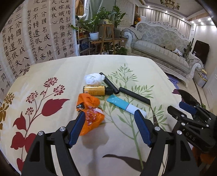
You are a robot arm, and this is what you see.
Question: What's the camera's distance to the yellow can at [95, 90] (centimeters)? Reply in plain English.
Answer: From the lens, the yellow can at [95, 90] is about 18.8 cm away.

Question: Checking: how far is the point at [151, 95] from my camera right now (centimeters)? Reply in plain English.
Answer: The point at [151, 95] is at a depth of 21.3 cm.

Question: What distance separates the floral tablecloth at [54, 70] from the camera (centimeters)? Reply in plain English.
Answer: Along the camera's viewing axis, the floral tablecloth at [54, 70] is 28.1 cm out.

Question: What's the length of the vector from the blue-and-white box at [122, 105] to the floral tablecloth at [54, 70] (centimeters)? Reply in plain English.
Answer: The straight-line distance between the blue-and-white box at [122, 105] and the floral tablecloth at [54, 70] is 29.8 cm.

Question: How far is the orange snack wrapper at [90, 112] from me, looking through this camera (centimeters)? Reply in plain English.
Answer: From the lens, the orange snack wrapper at [90, 112] is about 13.0 cm away.

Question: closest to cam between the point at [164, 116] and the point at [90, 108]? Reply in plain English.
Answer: Depth-wise, of the point at [164, 116] and the point at [90, 108], the nearer is the point at [90, 108].

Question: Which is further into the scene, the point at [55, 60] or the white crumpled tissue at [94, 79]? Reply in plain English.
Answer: Between the point at [55, 60] and the white crumpled tissue at [94, 79], the more distant from the lens is the point at [55, 60].

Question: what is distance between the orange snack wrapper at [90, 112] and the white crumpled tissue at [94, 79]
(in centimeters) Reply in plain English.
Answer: Going straight from the orange snack wrapper at [90, 112] to the white crumpled tissue at [94, 79] covers 9.2 cm.

